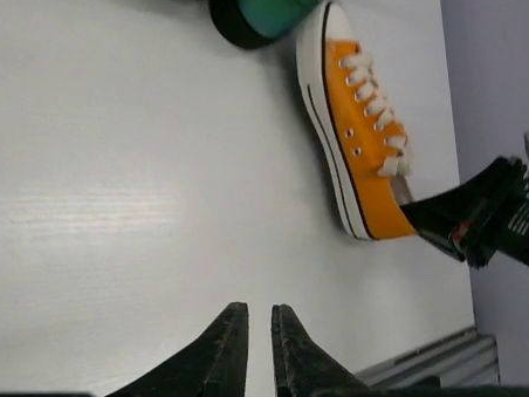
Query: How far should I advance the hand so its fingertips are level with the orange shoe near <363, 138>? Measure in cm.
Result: 29cm ahead.
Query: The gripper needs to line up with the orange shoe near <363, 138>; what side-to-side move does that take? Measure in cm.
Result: From here, 9cm to the right.
